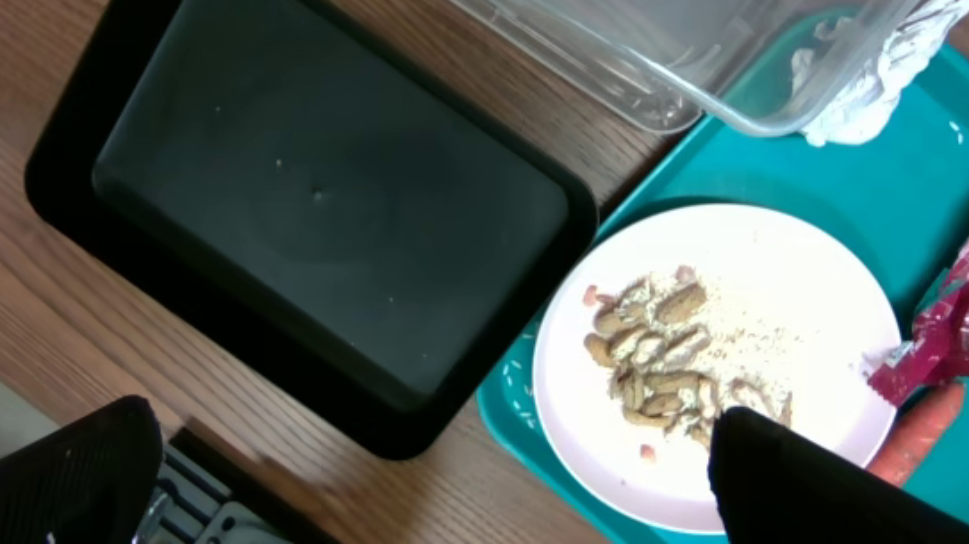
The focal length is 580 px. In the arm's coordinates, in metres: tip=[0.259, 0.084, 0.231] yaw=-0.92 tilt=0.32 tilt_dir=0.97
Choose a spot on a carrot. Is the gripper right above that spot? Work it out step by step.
Carrot: at (918, 430)
Where the gripper would land: (479, 221)
Gap right in the picture: about 0.234 m
Gap up in the picture: about -0.102 m
Picture right, in the arm's axes = (cos(yaw), sin(yaw)) = (cos(-0.92), sin(-0.92)) = (0.606, -0.796)
Picture up, in the arm's axes = (-sin(yaw), cos(yaw)) = (0.796, 0.606)
Move = gap right * picture right + gap up * picture up = 0.234 * (0.606, -0.796) + (-0.102) * (0.796, 0.606) = (0.061, -0.248) m
Goal = tip + move = (0.259, 0.084) + (0.061, -0.248) = (0.320, -0.164) m
Length of the move = sqrt(0.061^2 + (-0.248)^2) = 0.255 m
Lined up (within 0.02 m)? 0.255 >= 0.02, so no
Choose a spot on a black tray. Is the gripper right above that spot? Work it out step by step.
Black tray: at (263, 166)
Where the gripper would land: (479, 221)
Gap right in the picture: about -0.125 m
Gap up in the picture: about 0.029 m
Picture right, in the arm's axes = (cos(yaw), sin(yaw)) = (cos(-0.92), sin(-0.92)) = (0.606, -0.796)
Picture up, in the arm's axes = (-sin(yaw), cos(yaw)) = (0.796, 0.606)
Move = gap right * picture right + gap up * picture up = -0.125 * (0.606, -0.796) + 0.029 * (0.796, 0.606) = (-0.053, 0.117) m
Goal = tip + move = (0.259, 0.084) + (-0.053, 0.117) = (0.206, 0.201) m
Length of the move = sqrt((-0.053)^2 + 0.117^2) = 0.128 m
Lined up (within 0.02 m)? 0.128 >= 0.02, so no
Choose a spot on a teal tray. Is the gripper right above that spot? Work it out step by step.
Teal tray: at (896, 193)
Where the gripper would land: (479, 221)
Gap right in the picture: about 0.218 m
Gap up in the picture: about 0.022 m
Picture right, in the arm's axes = (cos(yaw), sin(yaw)) = (cos(-0.92), sin(-0.92)) = (0.606, -0.796)
Picture up, in the arm's axes = (-sin(yaw), cos(yaw)) = (0.796, 0.606)
Move = gap right * picture right + gap up * picture up = 0.218 * (0.606, -0.796) + 0.022 * (0.796, 0.606) = (0.150, -0.160) m
Goal = tip + move = (0.259, 0.084) + (0.150, -0.160) = (0.409, -0.076) m
Length of the move = sqrt(0.150^2 + (-0.160)^2) = 0.219 m
Lined up (within 0.02 m)? 0.219 >= 0.02, so no
